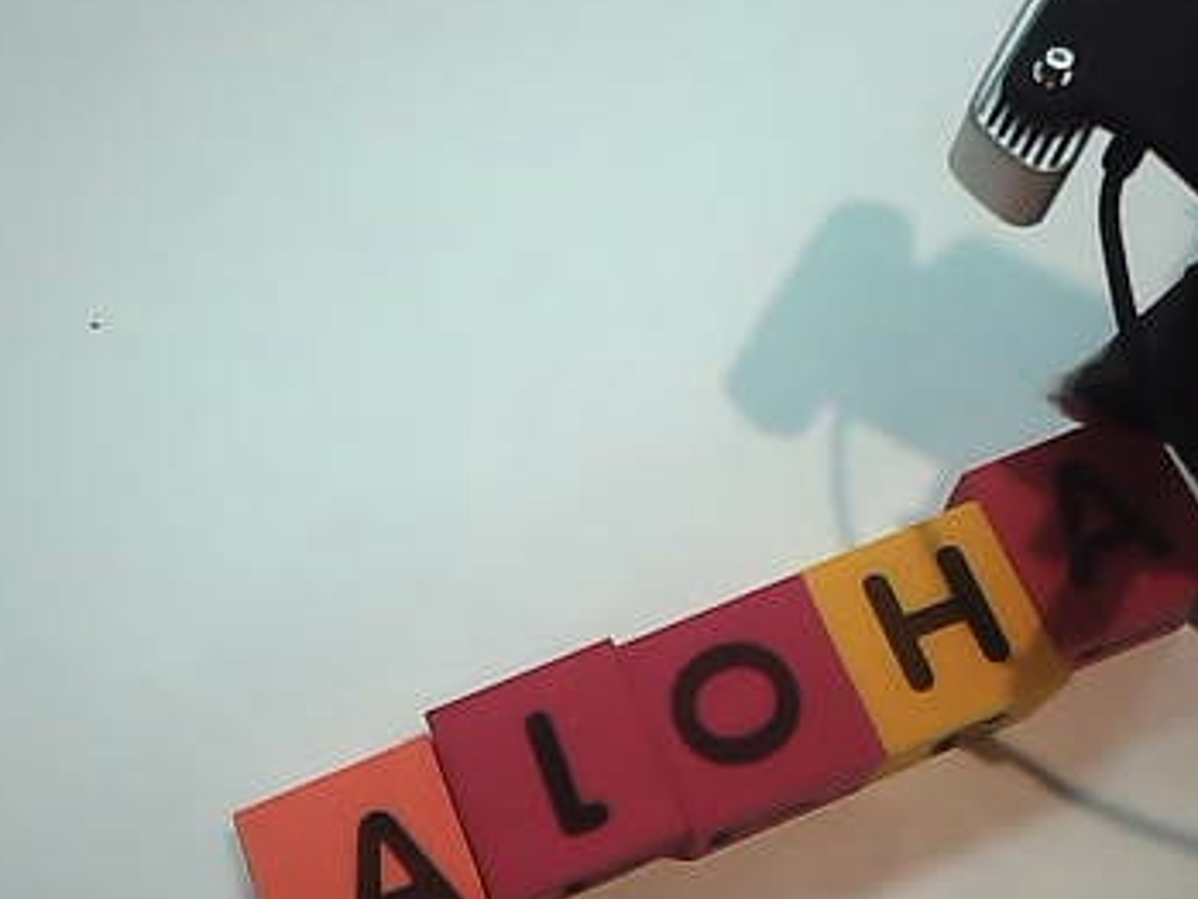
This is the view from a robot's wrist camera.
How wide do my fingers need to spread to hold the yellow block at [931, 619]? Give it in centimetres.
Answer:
~4.8 centimetres
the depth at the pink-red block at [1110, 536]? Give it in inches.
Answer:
~15.3 inches
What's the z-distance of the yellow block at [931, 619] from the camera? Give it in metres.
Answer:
~0.384 metres
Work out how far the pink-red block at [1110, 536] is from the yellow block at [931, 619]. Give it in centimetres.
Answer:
~5.0 centimetres
